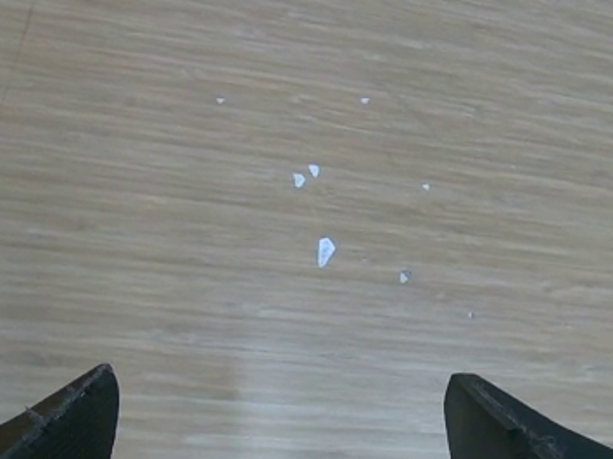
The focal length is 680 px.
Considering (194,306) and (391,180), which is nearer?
(194,306)

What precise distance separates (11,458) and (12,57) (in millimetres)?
305

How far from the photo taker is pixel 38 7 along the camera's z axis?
1.177 feet

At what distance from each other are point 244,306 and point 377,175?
4.14 inches

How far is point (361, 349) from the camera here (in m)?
0.363

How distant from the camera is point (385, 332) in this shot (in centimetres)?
36.8

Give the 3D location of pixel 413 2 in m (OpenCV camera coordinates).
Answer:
(0.062, -0.131, 0.410)

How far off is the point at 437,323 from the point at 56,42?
251 mm

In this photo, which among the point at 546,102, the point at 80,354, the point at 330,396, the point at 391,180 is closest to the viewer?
the point at 80,354

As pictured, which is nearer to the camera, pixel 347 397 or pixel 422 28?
pixel 347 397

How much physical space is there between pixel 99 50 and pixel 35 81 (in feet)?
0.119

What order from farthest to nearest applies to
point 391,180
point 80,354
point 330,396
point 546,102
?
point 546,102
point 391,180
point 330,396
point 80,354

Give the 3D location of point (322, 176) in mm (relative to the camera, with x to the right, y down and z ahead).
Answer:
(8, -28, 376)

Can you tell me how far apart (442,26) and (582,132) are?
0.107 m

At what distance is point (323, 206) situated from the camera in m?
0.374

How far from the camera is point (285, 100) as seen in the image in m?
0.380

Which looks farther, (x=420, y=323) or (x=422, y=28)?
(x=422, y=28)

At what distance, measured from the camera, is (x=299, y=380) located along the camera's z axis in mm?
353

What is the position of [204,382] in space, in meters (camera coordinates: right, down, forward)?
(-0.052, 0.078, 0.341)

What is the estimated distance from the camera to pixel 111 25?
366mm

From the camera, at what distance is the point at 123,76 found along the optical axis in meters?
0.362

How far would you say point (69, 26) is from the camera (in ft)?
1.183

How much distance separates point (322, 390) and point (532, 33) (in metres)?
0.251
